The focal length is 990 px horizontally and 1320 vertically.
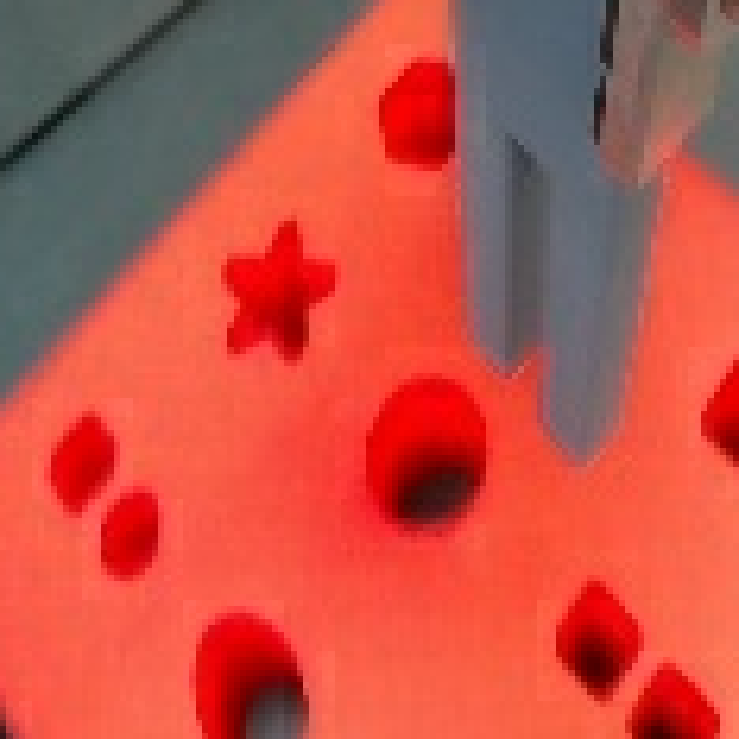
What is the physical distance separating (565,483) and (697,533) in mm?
38

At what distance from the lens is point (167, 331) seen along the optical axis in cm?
32.5

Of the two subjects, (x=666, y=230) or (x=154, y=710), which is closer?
(x=154, y=710)

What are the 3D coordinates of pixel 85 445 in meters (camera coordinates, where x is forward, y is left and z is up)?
(0.324, 0.088, -0.017)

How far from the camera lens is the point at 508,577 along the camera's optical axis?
27.8cm

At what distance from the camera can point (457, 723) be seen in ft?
0.88

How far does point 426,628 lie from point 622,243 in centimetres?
12.9

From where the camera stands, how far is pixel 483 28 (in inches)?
6.59

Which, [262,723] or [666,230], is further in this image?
[262,723]

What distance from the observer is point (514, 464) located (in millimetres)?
289

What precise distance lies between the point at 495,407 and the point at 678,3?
185 millimetres

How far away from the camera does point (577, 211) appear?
174 millimetres

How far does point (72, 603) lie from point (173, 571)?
0.03 metres

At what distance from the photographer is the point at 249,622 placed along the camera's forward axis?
0.29 meters

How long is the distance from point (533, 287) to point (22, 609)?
170 mm

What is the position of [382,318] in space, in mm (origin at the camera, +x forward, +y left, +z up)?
(313, -5, 12)

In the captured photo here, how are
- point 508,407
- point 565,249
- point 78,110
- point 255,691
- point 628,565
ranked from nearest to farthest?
point 565,249 → point 628,565 → point 508,407 → point 255,691 → point 78,110

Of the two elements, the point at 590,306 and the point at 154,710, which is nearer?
the point at 590,306

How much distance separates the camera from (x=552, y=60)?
159 millimetres

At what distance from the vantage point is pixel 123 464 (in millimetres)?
311

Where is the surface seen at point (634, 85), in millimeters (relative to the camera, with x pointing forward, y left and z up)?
(126, -35, 28)

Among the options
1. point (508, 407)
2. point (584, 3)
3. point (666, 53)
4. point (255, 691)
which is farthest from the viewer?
point (255, 691)
